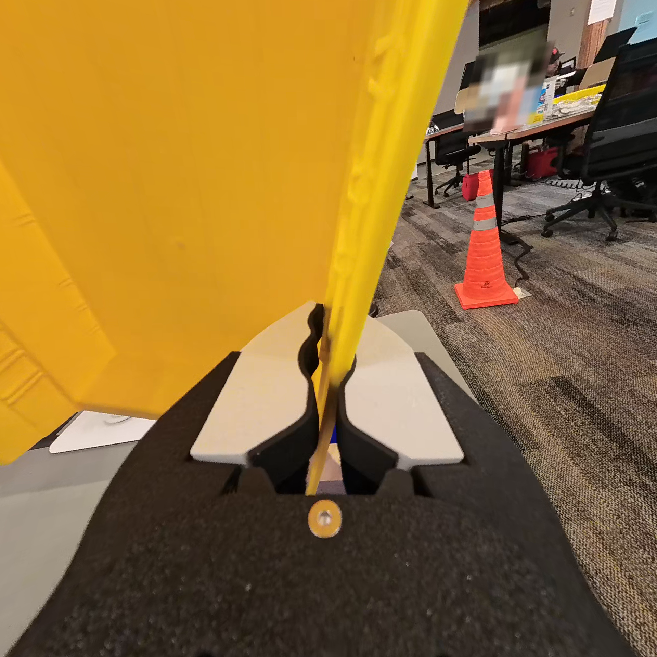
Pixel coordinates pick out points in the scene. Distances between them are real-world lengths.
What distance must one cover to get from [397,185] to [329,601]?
0.07 meters

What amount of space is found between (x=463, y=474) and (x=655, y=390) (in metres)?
1.45

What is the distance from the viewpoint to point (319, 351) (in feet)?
0.45

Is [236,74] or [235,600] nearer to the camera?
[235,600]

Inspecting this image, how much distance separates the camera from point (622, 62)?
144.5 cm

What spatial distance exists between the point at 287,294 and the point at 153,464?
130 millimetres

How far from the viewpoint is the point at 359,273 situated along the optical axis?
0.07 metres

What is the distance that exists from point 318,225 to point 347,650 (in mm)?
152

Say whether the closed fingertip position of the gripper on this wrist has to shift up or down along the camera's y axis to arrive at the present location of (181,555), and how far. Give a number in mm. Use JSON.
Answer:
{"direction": "down", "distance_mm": 47}

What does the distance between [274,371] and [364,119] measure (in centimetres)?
7.8

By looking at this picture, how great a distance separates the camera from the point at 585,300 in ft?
4.73

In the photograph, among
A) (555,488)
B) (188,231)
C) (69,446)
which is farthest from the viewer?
(555,488)

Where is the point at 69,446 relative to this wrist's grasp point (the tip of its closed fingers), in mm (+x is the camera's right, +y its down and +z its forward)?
(-422, 203, 308)

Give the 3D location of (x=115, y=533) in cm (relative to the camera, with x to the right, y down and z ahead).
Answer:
(-3.9, 3.7, 5.0)

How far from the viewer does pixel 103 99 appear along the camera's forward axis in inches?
4.94

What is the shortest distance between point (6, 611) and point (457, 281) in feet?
7.16

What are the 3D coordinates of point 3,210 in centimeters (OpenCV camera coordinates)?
(-18.0, -6.5, 15.3)

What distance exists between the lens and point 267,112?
123 millimetres

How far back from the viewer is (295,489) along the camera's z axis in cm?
23.9

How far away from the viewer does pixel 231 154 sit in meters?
0.13

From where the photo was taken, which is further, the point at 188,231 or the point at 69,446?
the point at 69,446

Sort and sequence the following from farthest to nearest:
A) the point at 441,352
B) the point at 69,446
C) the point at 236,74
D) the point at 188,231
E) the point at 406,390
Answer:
the point at 69,446 → the point at 441,352 → the point at 188,231 → the point at 236,74 → the point at 406,390

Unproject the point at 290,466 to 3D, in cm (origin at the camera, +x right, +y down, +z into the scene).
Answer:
(-1.0, 3.7, 7.3)

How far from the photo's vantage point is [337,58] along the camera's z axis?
0.11m

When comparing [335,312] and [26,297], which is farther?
[26,297]

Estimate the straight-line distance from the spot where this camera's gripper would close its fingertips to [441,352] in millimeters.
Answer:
326

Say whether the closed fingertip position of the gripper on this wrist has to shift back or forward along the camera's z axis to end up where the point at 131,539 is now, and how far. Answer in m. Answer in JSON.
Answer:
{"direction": "back", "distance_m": 0.094}
